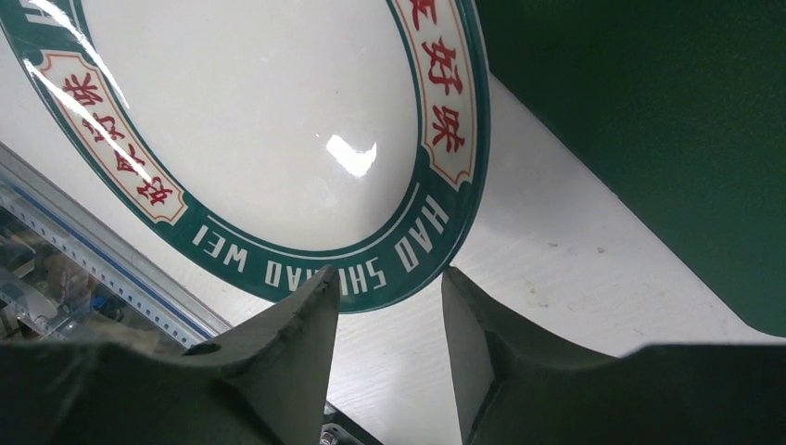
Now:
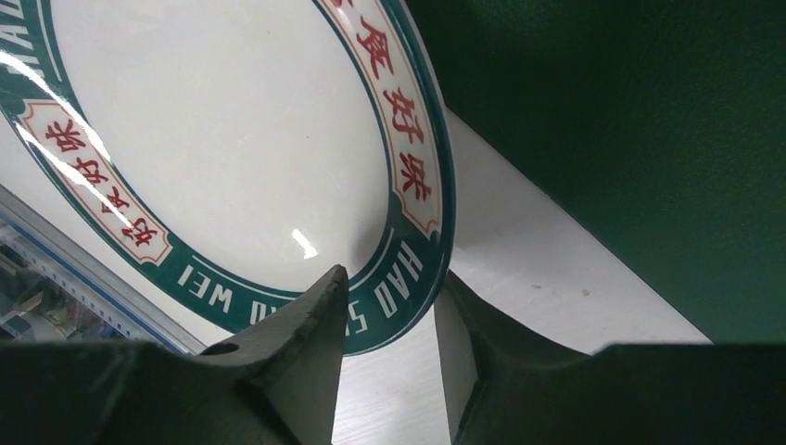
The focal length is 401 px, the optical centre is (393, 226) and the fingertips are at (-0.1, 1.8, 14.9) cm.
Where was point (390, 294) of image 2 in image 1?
[412, 248]
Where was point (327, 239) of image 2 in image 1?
[347, 197]
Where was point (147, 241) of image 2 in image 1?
[162, 200]
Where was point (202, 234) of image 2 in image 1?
[219, 193]
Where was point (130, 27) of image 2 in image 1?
out of view
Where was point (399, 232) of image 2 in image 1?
[425, 186]
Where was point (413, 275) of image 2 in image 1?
[438, 228]
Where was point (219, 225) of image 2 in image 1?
[237, 182]
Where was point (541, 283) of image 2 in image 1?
[558, 241]
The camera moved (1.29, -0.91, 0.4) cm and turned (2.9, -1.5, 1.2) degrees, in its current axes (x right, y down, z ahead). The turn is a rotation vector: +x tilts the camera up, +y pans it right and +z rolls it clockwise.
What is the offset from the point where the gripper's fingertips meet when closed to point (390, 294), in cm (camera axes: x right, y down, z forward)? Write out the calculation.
Match in image 1: (412, 248)
Lens distortion: small
Corrected for the turn = (412, 248) rotated by (-2.9, 1.5, -1.2) degrees = (423, 268)
Parallax in x = 423 - 390 = 33 px
Pixels from centre = 423 - 393 = 30 px
Depth = (focal length * move right - pixels from centre * move ahead) / parallax = (401 * 1.29 - 30 * 0.4) / 33 = (517.29 - 12) / 33 = 505.29 / 33 = 15.3 cm
Right of the camera = (x - centre x) * depth / focal length = (390 - 393) * 15.3 / 401 = -0.1 cm
Down from the camera = (y - centre y) * depth / focal length = (294 - 226) * 15.3 / 401 = 2.6 cm
From the fingertips = (right, down, depth) - fingertips = (-0.1, 2.6, 15.3) - (-0.1, 1.8, 14.9) = (0.0, 0.8, 0.4) cm
Between the fingers? yes
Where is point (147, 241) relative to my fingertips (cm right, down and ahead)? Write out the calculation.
Match in image 1: (162, 200)
Lens distortion: small
Corrected for the turn = (162, 200) rotated by (-2.9, 1.5, -1.2) degrees = (176, 225)
Parallax in x = 176 - 147 = 29 px
Pixels from centre = 176 - 393 = -217 px
Depth = (focal length * move right - pixels from centre * move ahead) / parallax = (401 * 1.29 - (-217) * 0.4) / 29 = (517.29 - (-86.8)) / 29 = 604.09 / 29 = 20.8 cm
Right of the camera = (x - centre x) * depth / focal length = (147 - 393) * 20.8 / 401 = -12.8 cm
Down from the camera = (y - centre y) * depth / focal length = (241 - 226) * 20.8 / 401 = 0.8 cm
From the fingertips = (right, down, depth) - fingertips = (-12.8, 0.8, 20.8) - (-0.1, 1.8, 14.9) = (-12.7, -1.0, 5.9) cm
Between the fingers? no
